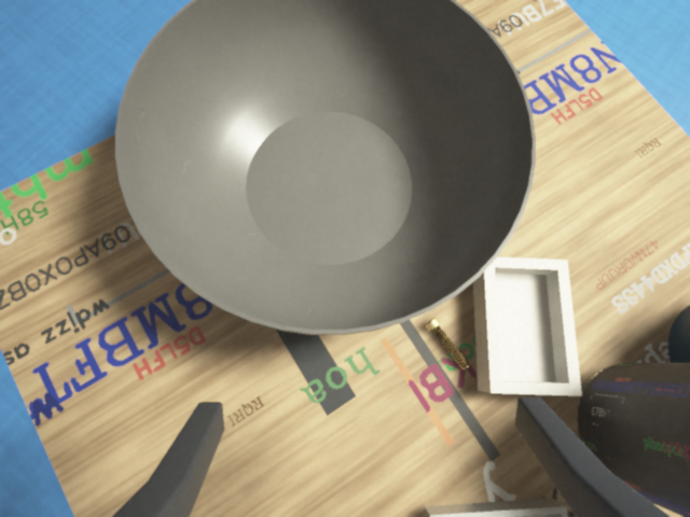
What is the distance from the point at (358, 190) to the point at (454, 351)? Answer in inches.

4.7

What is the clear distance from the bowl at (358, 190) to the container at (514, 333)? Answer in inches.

0.7

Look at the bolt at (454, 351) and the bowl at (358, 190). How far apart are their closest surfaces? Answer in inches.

1.1

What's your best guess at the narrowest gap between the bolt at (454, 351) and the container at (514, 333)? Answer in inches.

0.2

